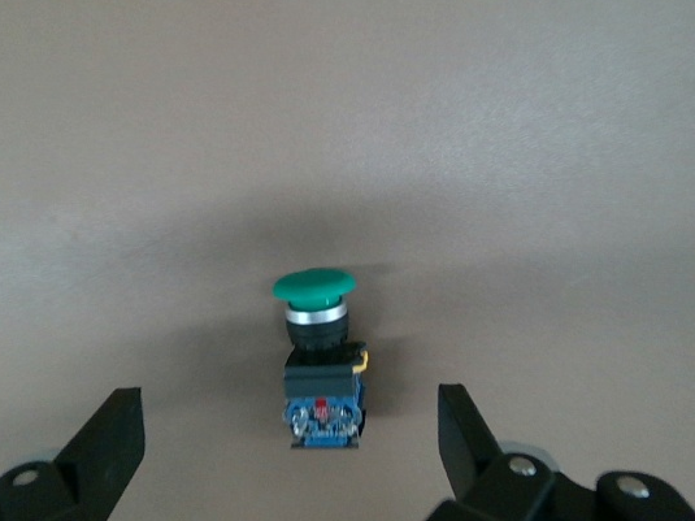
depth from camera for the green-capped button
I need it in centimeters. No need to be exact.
24 centimetres
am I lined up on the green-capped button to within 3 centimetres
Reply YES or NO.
YES
